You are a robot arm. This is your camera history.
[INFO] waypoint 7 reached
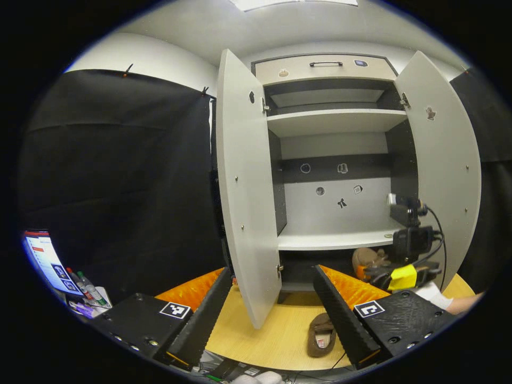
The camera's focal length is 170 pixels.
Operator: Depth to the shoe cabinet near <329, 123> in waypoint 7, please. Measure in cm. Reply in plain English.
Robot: About 47.8 cm.
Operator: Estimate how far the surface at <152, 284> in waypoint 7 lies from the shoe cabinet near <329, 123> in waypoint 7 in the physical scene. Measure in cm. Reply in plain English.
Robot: I'd say 115.6 cm.
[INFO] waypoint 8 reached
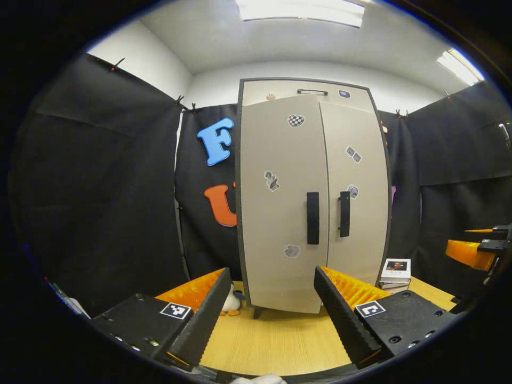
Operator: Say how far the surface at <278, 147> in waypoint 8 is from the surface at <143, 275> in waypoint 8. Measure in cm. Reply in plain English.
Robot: Around 101.8 cm.
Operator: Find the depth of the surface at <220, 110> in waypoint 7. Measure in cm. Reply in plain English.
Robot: 25.0 cm or so.
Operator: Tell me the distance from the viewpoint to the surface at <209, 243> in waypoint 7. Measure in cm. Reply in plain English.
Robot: About 101.5 cm.
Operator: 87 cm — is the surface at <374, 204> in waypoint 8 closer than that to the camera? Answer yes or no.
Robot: Yes
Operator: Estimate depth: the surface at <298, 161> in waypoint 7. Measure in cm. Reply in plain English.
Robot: The camera is 64.2 cm from the surface at <298, 161> in waypoint 7.
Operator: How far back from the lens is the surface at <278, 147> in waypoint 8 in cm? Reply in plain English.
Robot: Maybe 45.4 cm.
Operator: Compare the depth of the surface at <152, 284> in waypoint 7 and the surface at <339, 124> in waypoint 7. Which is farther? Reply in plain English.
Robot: I'd go with the surface at <152, 284> in waypoint 7.
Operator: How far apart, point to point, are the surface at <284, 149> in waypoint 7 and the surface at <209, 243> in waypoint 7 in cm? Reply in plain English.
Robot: I get 78.8 cm.
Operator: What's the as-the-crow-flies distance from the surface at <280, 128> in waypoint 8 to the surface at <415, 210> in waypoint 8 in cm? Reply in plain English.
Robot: My estimate is 120.8 cm.
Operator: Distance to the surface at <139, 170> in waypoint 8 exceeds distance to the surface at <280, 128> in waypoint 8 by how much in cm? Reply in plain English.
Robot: I'd say 32.2 cm.
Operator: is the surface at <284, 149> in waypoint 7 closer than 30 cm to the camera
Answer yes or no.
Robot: No
